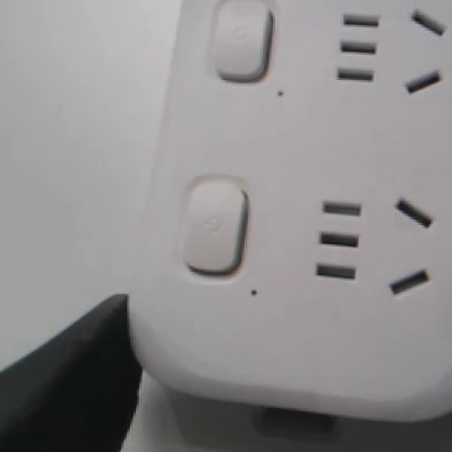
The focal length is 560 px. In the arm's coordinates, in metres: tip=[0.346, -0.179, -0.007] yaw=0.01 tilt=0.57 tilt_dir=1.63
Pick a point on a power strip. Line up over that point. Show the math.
Power strip: pixel (315, 267)
Spot straight below the gripper: (309, 354)
Error right in the picture ≈ 0.002 m
Error up in the picture ≈ 0.017 m
Picture right, in the arm's axes = (cos(yaw), sin(yaw)) = (cos(0.01), sin(0.01)) = (1.000, 0.010)
Picture up, in the arm's axes = (-sin(yaw), cos(yaw)) = (-0.010, 1.000)
Move = error right × picture right + error up × picture up = 0.002 × (1.000, 0.010) + 0.017 × (-0.010, 1.000) = (0.002, 0.017) m
New position = tip + move = (0.346, -0.179) + (0.002, 0.017) = (0.348, -0.162) m
Distance to move = √(0.002² + 0.017²) = 0.017 m
Lined up already (within 0.02 m)? 0.017 < 0.02, so yes
